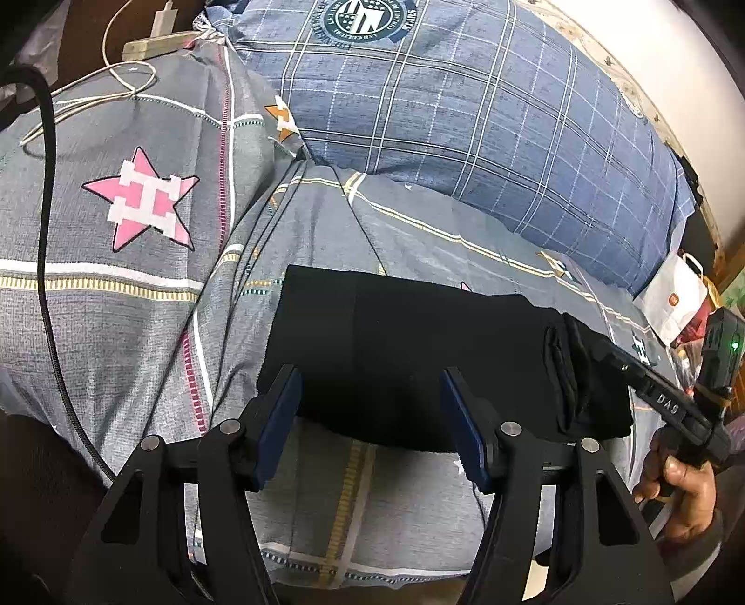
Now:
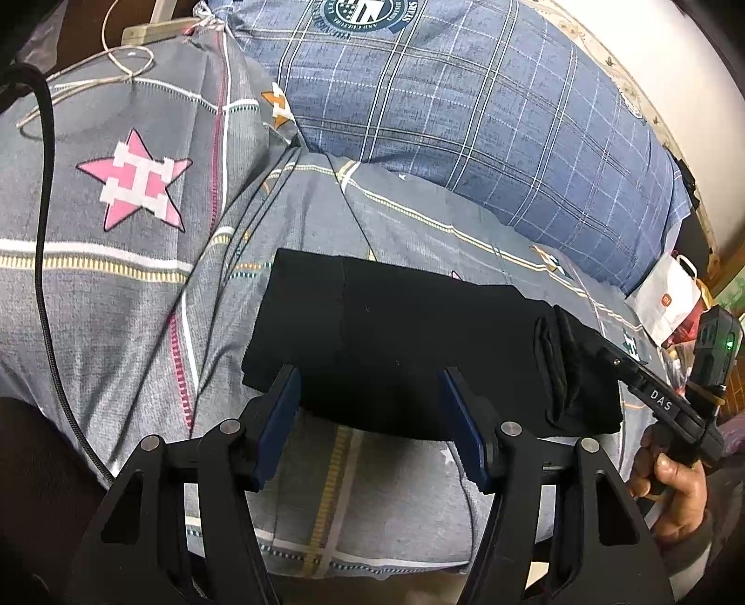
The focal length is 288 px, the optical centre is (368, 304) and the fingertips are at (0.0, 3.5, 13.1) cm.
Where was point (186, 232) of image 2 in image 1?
[195, 251]
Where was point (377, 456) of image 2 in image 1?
[391, 470]
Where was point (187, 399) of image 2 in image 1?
[202, 418]
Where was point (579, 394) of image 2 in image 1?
[590, 400]
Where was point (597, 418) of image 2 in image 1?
[603, 422]
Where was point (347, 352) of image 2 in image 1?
[354, 362]
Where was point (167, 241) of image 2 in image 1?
[177, 260]
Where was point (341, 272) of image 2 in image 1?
[352, 287]
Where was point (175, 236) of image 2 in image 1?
[185, 255]
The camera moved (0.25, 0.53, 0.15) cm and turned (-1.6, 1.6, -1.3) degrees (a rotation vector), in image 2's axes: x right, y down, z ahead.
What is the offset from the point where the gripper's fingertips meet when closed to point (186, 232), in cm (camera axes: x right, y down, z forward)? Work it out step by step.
Same point in image 1: (195, 251)
Lens distortion: too large to triangulate
Estimated depth ≈ 18.2 cm
Right of the camera ≈ -13.9 cm
Down from the camera ≈ -5.4 cm
From the fingertips = (right, down, depth) - fingertips = (-13.9, -5.4, 18.2) - (0.0, 3.5, 13.1) = (-13.9, -8.9, 5.1) cm
Between the fingers? no
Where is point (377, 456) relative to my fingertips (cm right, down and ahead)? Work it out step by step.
Same point in image 1: (391, 470)
Lens distortion: too large to triangulate
Estimated depth ≈ 17.2 cm
Right of the camera ≈ 0.6 cm
Down from the camera ≈ 10.1 cm
From the fingertips = (right, down, depth) - fingertips = (0.6, 10.1, 17.2) - (0.0, 3.5, 13.1) = (0.6, 6.6, 4.1) cm
Between the fingers? no
